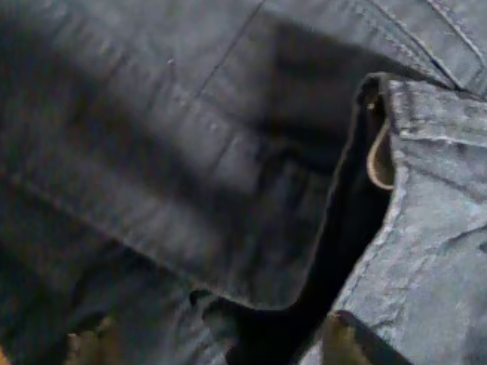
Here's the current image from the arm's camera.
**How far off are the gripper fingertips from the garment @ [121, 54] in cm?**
roughly 6.9 cm

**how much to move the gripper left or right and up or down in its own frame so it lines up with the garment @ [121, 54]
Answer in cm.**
2.4 cm left, 4.5 cm up

